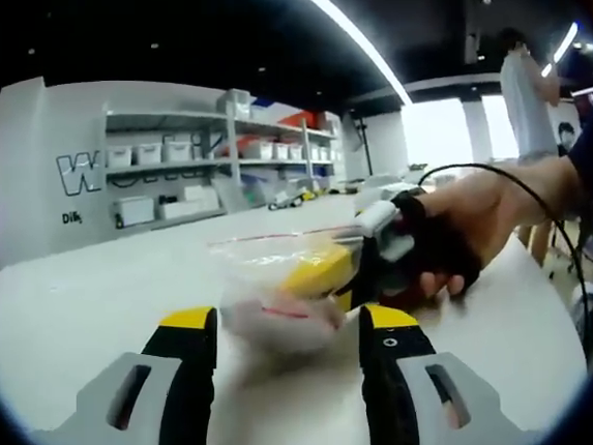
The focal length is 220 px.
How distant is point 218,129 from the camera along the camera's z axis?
9.171ft

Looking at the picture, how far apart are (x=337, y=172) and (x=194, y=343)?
4954 mm

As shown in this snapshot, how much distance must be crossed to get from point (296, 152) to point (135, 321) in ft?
11.63

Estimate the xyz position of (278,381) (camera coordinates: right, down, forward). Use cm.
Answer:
(-0.9, 9.5, 10.6)

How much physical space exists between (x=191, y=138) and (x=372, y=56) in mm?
2879

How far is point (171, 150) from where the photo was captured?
6.593ft

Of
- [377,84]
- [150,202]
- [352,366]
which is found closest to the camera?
[352,366]

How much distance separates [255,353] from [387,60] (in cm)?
447.6

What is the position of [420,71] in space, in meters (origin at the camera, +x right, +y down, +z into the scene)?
(2.618, -3.061, 3.183)

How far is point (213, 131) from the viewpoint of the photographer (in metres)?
2.79

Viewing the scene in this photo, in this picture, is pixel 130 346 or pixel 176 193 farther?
pixel 176 193

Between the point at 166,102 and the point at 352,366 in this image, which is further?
the point at 166,102

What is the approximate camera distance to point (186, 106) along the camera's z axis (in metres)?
2.52

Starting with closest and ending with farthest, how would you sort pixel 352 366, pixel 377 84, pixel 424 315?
pixel 352 366 → pixel 424 315 → pixel 377 84

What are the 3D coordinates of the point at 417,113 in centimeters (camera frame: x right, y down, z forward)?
(300.9, -263.5, 430.0)

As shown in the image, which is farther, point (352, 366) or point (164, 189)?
point (164, 189)

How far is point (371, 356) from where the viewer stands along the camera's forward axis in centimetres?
7.0

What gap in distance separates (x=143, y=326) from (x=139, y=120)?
2526mm

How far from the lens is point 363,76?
3523 millimetres

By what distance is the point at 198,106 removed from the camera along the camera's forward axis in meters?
2.65

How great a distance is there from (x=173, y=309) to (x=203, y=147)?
3004mm

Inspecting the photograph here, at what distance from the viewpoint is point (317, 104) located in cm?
431.1

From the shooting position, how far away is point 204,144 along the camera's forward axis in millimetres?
2713
